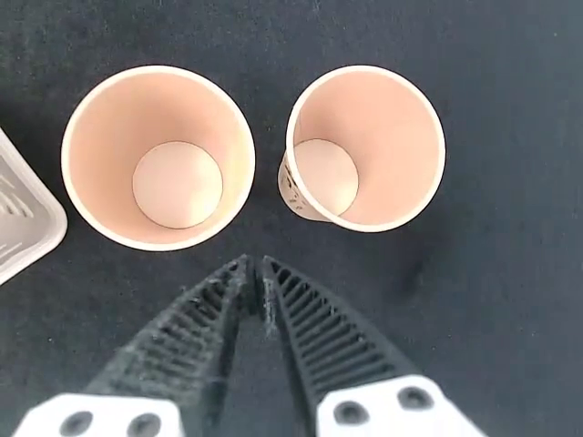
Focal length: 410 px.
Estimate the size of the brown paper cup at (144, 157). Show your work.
Real span ≈ 7.3 cm
Opposite edges: (62, 157), (254, 157)
Apparent span = 254 - 62 = 192 px
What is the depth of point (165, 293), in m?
0.244
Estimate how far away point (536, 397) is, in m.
0.288
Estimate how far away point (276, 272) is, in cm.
12.6
